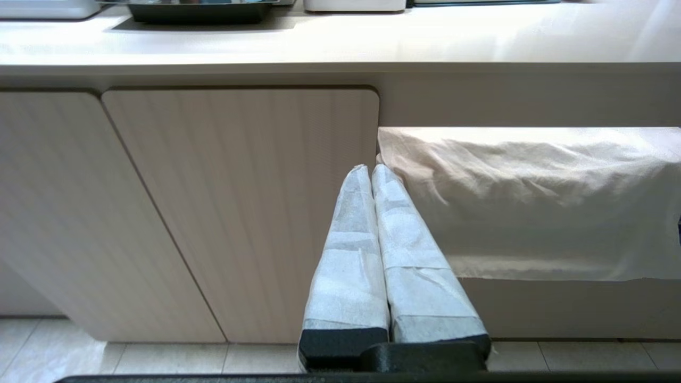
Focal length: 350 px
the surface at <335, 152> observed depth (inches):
22
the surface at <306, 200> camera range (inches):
25
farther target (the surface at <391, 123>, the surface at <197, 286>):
surface at <197, 286>
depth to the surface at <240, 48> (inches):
20
